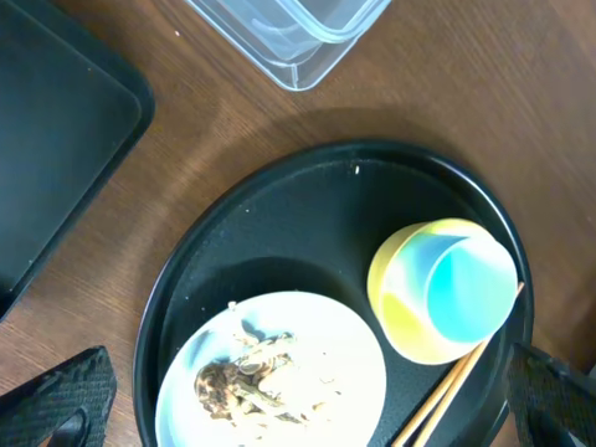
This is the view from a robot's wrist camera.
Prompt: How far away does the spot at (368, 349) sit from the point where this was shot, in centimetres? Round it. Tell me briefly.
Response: 35 centimeters or so.

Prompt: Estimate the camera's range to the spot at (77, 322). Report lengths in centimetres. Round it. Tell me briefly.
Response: Estimated at 29 centimeters.

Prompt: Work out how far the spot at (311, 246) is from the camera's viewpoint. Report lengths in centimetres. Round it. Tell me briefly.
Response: Depth: 33 centimeters.

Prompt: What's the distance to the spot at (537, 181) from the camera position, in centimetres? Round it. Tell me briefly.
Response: About 39 centimeters from the camera.

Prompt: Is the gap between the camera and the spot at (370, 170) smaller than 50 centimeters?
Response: yep

